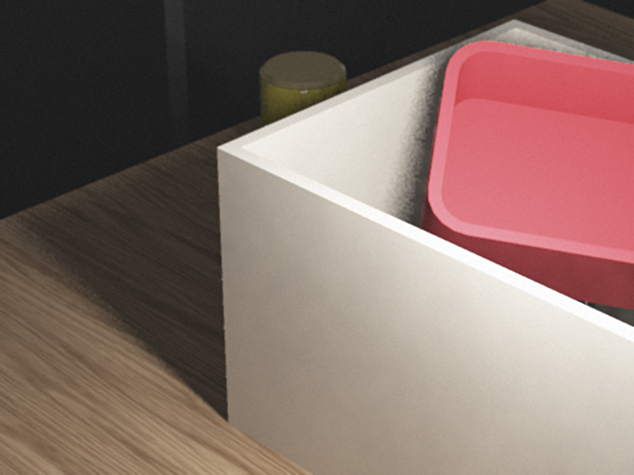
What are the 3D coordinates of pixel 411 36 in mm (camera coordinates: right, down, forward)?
(203, -433, 4082)

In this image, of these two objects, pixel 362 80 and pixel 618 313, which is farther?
pixel 362 80

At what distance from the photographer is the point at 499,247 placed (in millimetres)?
1176

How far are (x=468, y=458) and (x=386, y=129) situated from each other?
27.9cm

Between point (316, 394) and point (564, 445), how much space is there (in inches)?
8.47

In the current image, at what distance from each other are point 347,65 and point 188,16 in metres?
0.42

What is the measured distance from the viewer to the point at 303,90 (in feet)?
5.23

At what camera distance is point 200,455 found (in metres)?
1.32

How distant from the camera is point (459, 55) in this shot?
123.2 cm

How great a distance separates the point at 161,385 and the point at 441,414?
292mm

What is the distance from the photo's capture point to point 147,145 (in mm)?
3634

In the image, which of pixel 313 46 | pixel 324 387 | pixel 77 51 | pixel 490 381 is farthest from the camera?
pixel 77 51

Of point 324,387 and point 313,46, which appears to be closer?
point 324,387

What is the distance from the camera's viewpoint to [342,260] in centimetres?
119.2

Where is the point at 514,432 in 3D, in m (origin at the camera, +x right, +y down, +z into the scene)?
(0.118, 0.117, 1.132)

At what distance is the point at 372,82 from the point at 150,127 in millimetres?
2405

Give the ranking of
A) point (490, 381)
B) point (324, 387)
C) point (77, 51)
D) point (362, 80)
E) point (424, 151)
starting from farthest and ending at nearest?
point (77, 51)
point (362, 80)
point (424, 151)
point (324, 387)
point (490, 381)

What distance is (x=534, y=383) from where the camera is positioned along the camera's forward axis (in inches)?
43.44

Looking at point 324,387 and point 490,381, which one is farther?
point 324,387

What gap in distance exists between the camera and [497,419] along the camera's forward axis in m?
1.14

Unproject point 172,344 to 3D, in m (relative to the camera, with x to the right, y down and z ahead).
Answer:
(-0.110, 0.082, 1.445)

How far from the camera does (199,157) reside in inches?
67.69

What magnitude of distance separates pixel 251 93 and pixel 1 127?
2.060 ft
